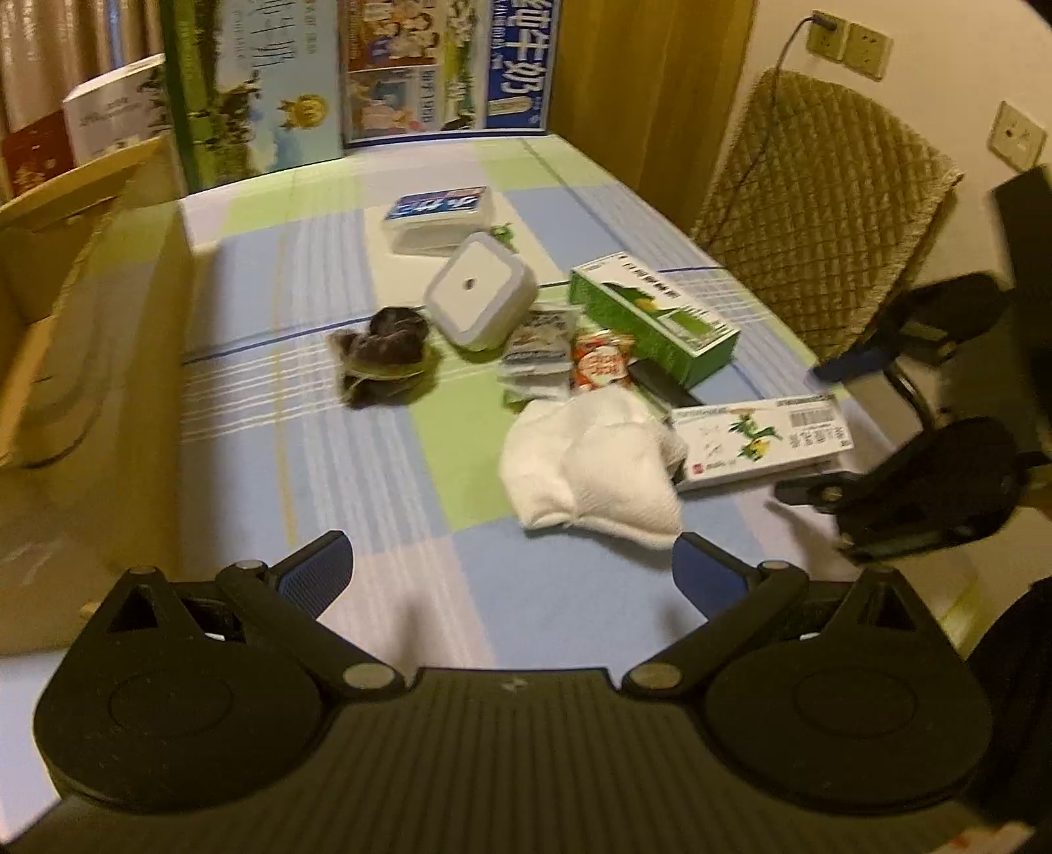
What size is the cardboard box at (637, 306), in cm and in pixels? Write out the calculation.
True size ≈ 12.4 cm
Endpoints: (577, 267), (725, 365)
Size in the image = √((725 - 577)² + (365 - 267)²) = 178 px
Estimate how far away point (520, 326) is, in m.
0.304
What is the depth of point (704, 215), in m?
0.881
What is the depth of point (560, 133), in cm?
72.7
